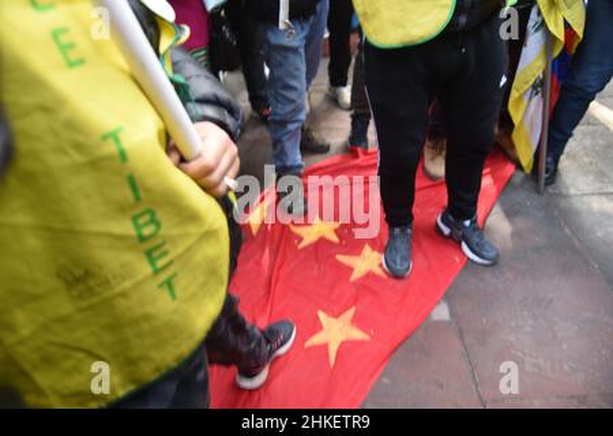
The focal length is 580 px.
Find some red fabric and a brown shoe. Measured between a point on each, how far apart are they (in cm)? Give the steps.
Red fabric: at (335, 294), depth ~ 222.4 cm
Brown shoe: at (435, 158), depth ~ 276.8 cm
Gap in the image plane ~ 76.1 cm
Depth gap = 276.8 - 222.4 = 54.4 cm
Straight-line distance = sqrt(gap in the image plane**2 + depth gap**2) = sqrt(76.1**2 + 54.4**2) = 93.5 cm
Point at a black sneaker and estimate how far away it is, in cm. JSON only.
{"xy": [467, 239], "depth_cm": 232.2}
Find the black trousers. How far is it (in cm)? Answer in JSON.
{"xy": [458, 104], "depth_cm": 195.1}
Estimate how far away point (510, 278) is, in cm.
224.0
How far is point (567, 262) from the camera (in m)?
2.287
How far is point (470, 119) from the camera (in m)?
1.979
